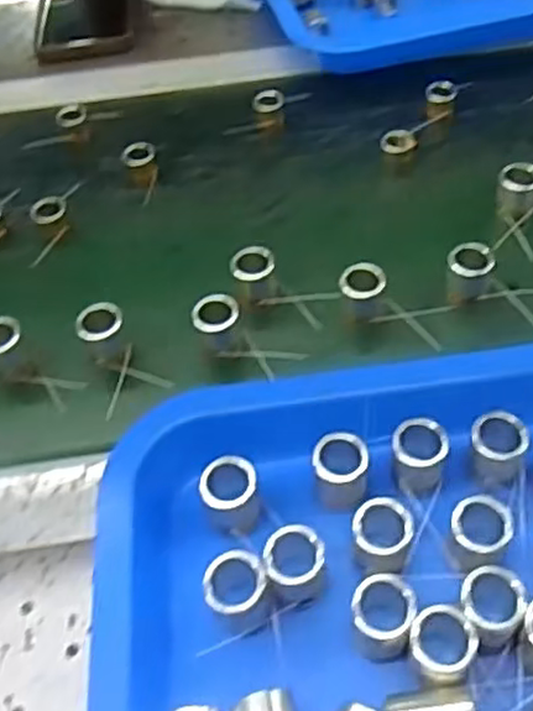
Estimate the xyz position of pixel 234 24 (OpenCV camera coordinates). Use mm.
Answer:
(-26, -269, 606)

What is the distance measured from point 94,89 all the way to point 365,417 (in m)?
0.363

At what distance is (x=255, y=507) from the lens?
1.117ft

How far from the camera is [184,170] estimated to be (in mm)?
501

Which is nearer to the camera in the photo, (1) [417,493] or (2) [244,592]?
(2) [244,592]

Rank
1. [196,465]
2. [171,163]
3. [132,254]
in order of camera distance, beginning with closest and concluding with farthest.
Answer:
[196,465], [132,254], [171,163]

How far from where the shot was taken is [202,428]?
338 millimetres

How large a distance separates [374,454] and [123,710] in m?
0.137

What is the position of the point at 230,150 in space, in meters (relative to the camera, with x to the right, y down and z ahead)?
(-0.024, -0.140, 0.514)

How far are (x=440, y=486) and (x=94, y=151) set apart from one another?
331mm

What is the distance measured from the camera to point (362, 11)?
1.921 ft

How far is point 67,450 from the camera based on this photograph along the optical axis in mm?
383

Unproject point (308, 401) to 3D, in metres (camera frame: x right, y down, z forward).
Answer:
(0.019, 0.019, 0.347)

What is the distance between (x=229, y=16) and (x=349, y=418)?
1.343 feet

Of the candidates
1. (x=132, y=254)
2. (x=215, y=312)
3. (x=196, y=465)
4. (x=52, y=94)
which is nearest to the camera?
(x=196, y=465)

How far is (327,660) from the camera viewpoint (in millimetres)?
312

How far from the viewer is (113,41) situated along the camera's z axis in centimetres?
58.9

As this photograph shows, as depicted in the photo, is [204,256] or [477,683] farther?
[204,256]

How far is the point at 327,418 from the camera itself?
1.131ft

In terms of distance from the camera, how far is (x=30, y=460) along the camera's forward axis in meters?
0.383

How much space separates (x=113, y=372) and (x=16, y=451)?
0.058 m

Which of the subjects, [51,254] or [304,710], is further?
[51,254]

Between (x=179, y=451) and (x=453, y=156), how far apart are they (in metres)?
0.281
